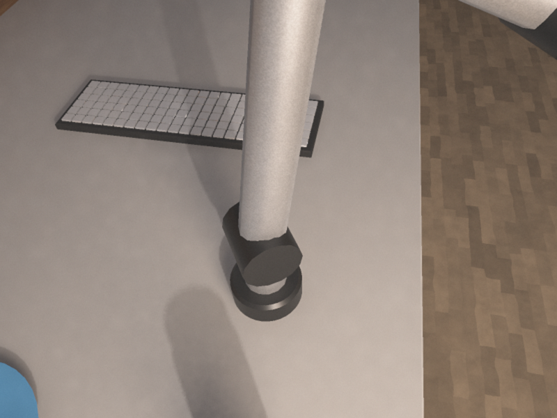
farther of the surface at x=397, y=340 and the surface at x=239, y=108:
surface at x=239, y=108
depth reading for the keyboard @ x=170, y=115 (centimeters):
76.8
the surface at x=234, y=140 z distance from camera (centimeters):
72.4
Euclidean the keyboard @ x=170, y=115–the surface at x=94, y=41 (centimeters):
34.7
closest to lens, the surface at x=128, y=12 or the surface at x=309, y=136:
surface at x=309, y=136
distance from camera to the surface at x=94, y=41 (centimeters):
96.8
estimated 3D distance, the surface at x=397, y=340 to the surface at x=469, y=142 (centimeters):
156.7
